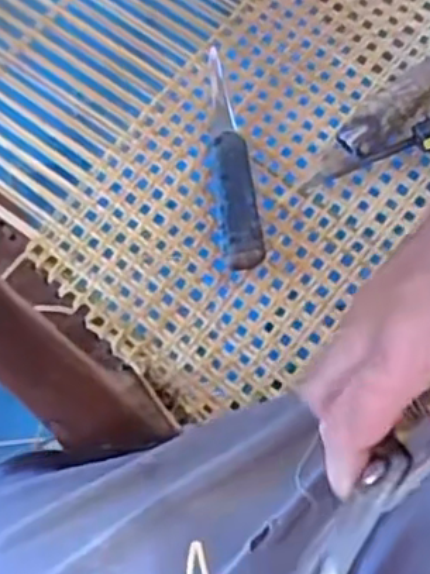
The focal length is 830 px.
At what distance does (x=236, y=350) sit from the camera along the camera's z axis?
20.11 inches

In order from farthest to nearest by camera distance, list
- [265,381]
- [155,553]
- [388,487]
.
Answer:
[265,381]
[155,553]
[388,487]

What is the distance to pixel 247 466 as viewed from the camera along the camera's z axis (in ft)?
1.353

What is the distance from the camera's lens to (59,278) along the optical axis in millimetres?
533

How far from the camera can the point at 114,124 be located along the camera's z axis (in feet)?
1.817

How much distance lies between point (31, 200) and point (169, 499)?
23.6 centimetres

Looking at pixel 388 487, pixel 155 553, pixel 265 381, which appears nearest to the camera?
pixel 388 487

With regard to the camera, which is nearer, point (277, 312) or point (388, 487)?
point (388, 487)

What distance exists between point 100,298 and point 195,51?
0.183 meters

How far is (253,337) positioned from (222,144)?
0.124m

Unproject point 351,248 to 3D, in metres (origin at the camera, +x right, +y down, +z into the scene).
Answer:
(0.087, -0.024, 0.523)

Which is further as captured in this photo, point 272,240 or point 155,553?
point 272,240

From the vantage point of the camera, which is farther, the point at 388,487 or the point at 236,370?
the point at 236,370

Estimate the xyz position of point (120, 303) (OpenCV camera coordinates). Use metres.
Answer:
(-0.058, 0.010, 0.525)

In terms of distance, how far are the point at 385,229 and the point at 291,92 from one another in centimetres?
11.5

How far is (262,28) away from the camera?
1.862 feet

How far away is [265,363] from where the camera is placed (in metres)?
0.508

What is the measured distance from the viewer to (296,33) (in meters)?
0.567

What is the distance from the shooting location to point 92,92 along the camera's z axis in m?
0.561

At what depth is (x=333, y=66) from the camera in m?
0.559

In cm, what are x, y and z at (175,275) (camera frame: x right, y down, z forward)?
(-2.4, -0.7, 52.7)

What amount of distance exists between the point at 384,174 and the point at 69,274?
0.693ft

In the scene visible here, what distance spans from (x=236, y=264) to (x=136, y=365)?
0.280ft
